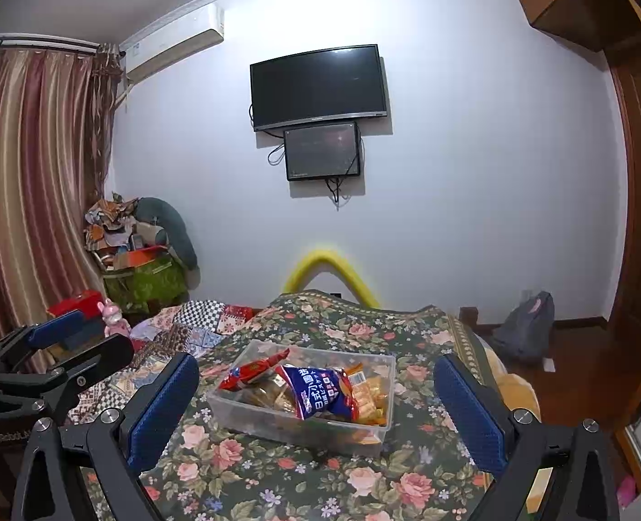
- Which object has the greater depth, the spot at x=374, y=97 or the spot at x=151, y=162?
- The spot at x=151, y=162.
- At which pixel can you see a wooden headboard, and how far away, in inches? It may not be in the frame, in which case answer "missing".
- missing
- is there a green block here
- No.
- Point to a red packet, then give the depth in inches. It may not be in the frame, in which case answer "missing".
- x=255, y=369, 14.1 inches
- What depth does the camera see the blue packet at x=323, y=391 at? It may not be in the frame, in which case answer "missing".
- 12.0 inches.
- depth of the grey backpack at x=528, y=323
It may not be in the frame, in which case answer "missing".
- 44.6 inches.
